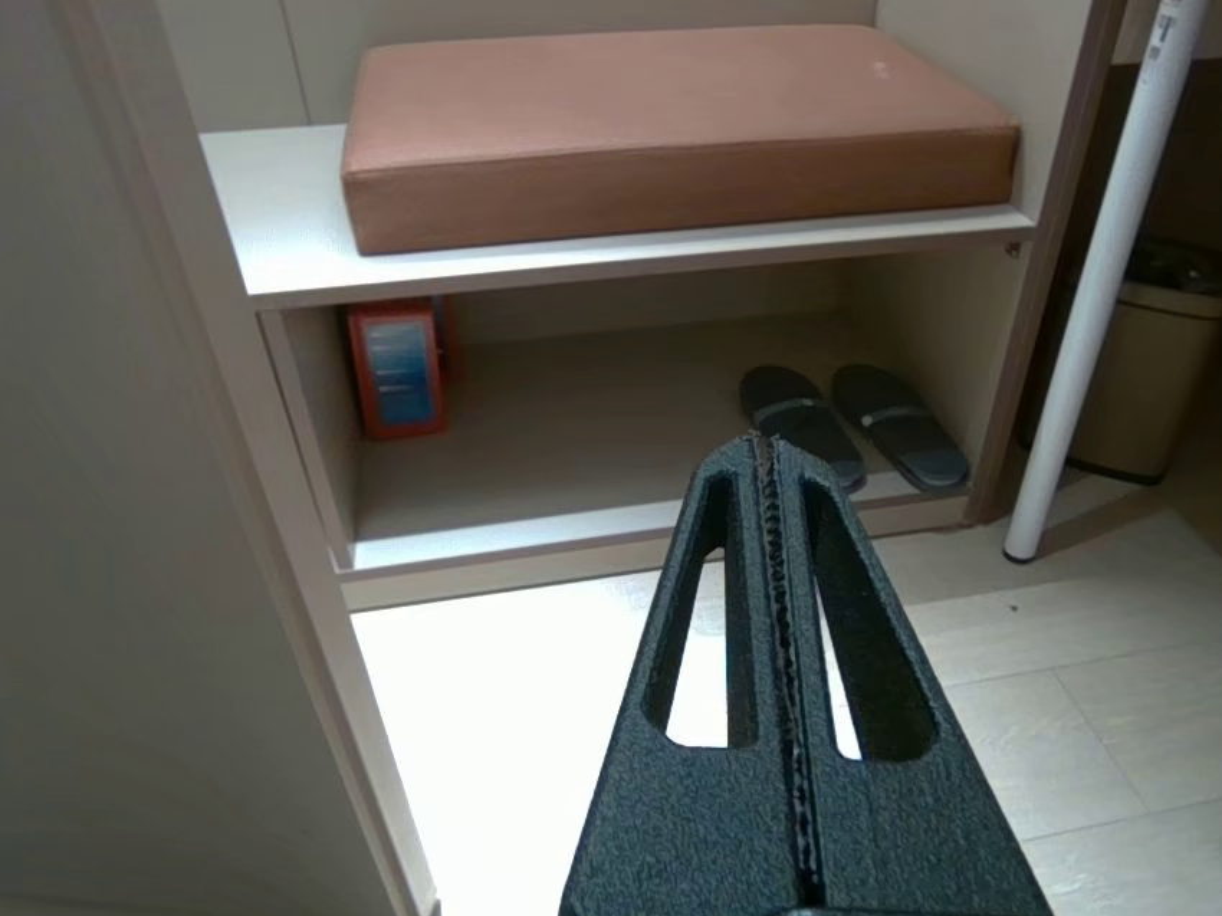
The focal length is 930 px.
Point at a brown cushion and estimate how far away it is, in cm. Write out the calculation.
Position in the image: (555, 137)
Edge pixels: (345, 152), (989, 100)
Size in the image = sqrt((989 - 345)^2 + (152 - 100)^2) = 646 px
Actual size: about 69.2 cm
Distance = focal length * actual size / size in the image = 930 * 69.2 / 646 = 99.6 cm
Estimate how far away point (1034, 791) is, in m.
0.961
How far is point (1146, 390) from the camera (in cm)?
127.5
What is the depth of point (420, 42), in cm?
119.0
